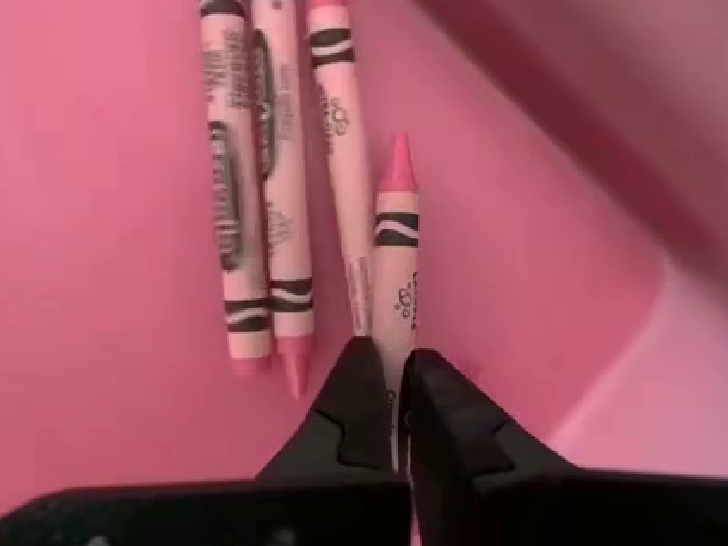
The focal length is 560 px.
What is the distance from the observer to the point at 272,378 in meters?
0.11

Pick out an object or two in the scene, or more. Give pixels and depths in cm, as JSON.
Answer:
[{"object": "pink crayon", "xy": [394, 241], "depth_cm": 10.3}]

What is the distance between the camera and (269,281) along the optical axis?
106 millimetres

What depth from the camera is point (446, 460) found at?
7.2 centimetres

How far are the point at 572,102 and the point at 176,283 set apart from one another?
0.09 metres

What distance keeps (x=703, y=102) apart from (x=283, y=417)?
95 mm

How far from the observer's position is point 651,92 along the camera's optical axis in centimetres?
9.8

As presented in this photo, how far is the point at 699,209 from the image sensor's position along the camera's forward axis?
0.364 ft

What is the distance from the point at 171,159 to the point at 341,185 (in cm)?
3.4

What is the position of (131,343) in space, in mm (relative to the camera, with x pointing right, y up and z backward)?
(-46, -14, -108)

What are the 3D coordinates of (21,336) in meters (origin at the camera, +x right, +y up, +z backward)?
(-0.067, -0.012, -0.105)

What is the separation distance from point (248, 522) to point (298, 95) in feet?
0.28

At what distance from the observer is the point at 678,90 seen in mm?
95

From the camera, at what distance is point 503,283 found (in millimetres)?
115

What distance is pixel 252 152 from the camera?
0.10 meters
